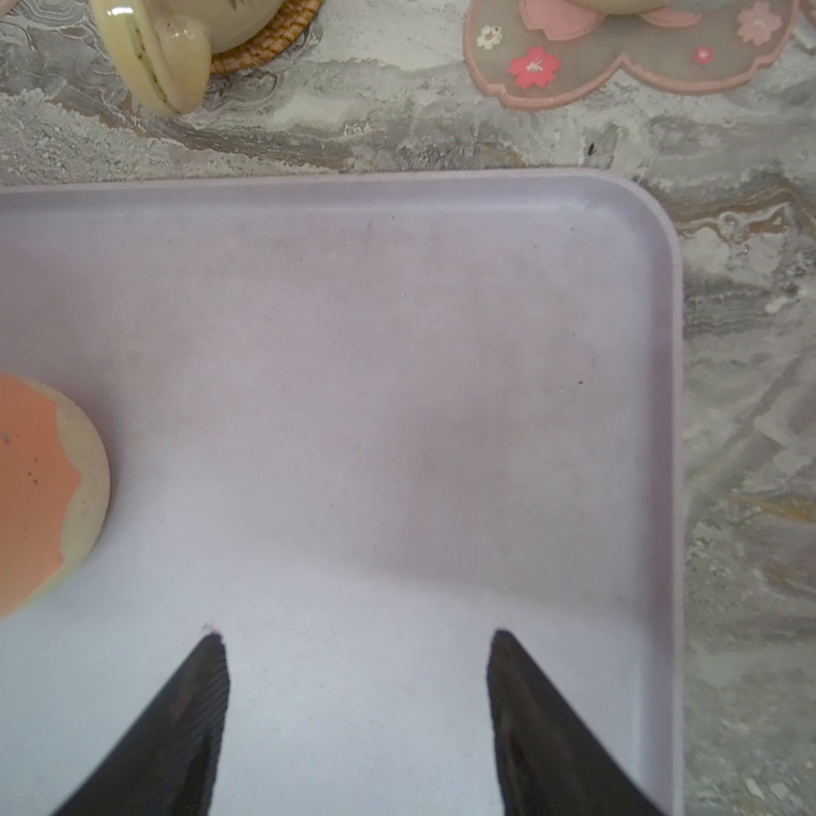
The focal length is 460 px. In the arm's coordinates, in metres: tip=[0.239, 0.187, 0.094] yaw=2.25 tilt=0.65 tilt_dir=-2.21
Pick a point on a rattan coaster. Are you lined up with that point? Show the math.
Rattan coaster: pixel (269, 43)
Where the gripper would land if lowered vertically: (392, 581)
Error right in the image ≈ -0.052 m
Error up in the image ≈ 0.216 m
Image right, in the arm's axes = (cos(yaw), sin(yaw)) = (cos(2.25), sin(2.25)) = (-0.628, 0.778)
Image up, in the arm's axes = (-sin(yaw), cos(yaw)) = (-0.778, -0.628)
Move = error right × image right + error up × image up = -0.052 × (-0.628, 0.778) + 0.216 × (-0.778, -0.628) = (-0.135, -0.176) m
New position = tip + move = (0.239, 0.187) + (-0.135, -0.176) = (0.104, 0.011) m
Distance to move = √((-0.135)² + (-0.176)²) = 0.222 m
Lined up (within 0.02 m)? 0.222 ≥ 0.02, so no
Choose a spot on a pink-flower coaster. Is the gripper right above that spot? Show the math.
Pink-flower coaster: pixel (616, 63)
Where the gripper would land if lowered vertically: (392, 581)
Error right in the image ≈ 0.090 m
Error up in the image ≈ 0.187 m
Image right, in the arm's axes = (cos(yaw), sin(yaw)) = (cos(2.25), sin(2.25)) = (-0.628, 0.778)
Image up, in the arm's axes = (-sin(yaw), cos(yaw)) = (-0.778, -0.628)
Move = error right × image right + error up × image up = 0.090 × (-0.628, 0.778) + 0.187 × (-0.778, -0.628) = (-0.202, -0.047) m
New position = tip + move = (0.239, 0.187) + (-0.202, -0.047) = (0.037, 0.140) m
Distance to move = √((-0.202)² + (-0.047)²) = 0.207 m
Lined up (within 0.02 m)? 0.207 ≥ 0.02, so no
